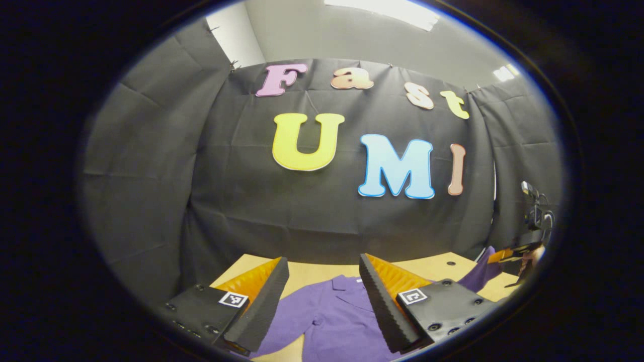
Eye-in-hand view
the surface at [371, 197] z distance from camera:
73.3 cm.
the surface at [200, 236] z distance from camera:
76.4 cm.
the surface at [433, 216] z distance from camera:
70.6 cm.
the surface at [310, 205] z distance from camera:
74.7 cm.
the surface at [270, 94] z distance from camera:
85.7 cm.
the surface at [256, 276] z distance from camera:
9.9 cm.
